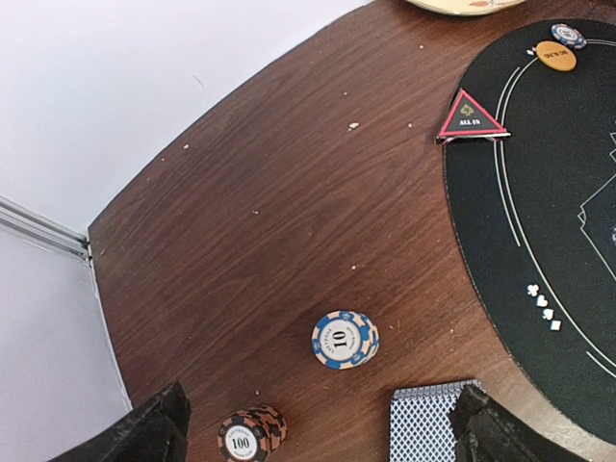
The distance from the camera to the point at (156,295) is 0.312 m.
Relative to the camera, the point at (268,108) sits at a depth of 0.352 m.
Looking at the point at (263,218) and the point at (549,298), what sits nearer the lens is the point at (549,298).
The distance between the lens and the point at (465,325) is 0.212 m.
Seen from the camera, the point at (511,133) lies at a depth of 0.245 m.
The estimated depth of the point at (319,261) from the camera is 0.267 m.
